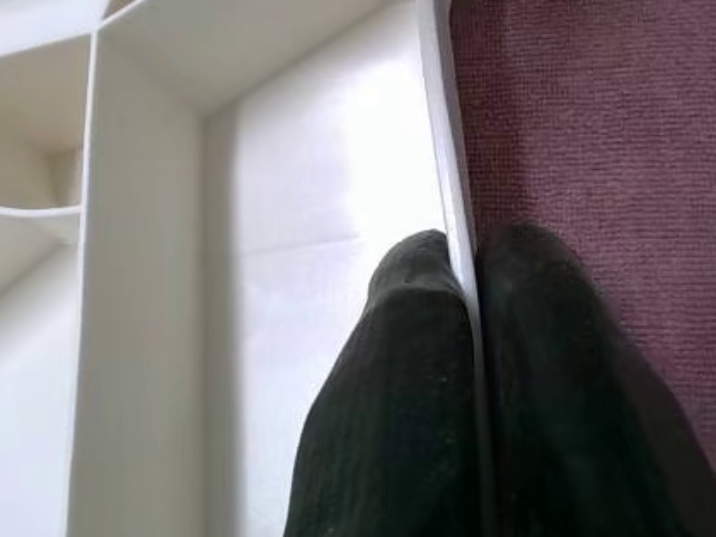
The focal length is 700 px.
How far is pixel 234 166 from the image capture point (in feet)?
0.50

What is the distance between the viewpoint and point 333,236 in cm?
13.7

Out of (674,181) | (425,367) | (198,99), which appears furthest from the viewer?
(198,99)

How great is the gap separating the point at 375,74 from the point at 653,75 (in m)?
0.06

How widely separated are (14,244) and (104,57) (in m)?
0.05

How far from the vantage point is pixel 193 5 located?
0.13 metres

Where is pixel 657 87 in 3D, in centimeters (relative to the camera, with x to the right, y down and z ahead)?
(5.5, -3.3, 12.2)

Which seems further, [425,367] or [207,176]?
[207,176]

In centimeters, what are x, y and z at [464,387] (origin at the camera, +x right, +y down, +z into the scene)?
(1.0, 1.1, 6.5)

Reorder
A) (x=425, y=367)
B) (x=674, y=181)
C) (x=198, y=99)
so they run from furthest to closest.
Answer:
(x=198, y=99) > (x=674, y=181) > (x=425, y=367)

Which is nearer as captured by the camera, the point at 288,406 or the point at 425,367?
the point at 425,367

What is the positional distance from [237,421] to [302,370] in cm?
1.6

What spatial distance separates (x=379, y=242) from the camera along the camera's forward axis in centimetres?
13.0

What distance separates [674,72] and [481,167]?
0.04 m

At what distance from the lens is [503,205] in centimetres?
12.8

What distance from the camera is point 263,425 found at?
13.1cm

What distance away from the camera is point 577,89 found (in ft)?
0.42

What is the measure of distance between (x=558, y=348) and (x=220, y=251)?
0.10m

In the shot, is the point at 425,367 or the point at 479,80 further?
the point at 479,80

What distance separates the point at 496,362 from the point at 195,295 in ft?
0.29

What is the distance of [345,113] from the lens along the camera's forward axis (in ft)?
0.47

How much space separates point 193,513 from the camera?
0.13 metres

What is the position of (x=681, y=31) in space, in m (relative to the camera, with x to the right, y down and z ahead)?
(0.061, -0.045, 0.124)
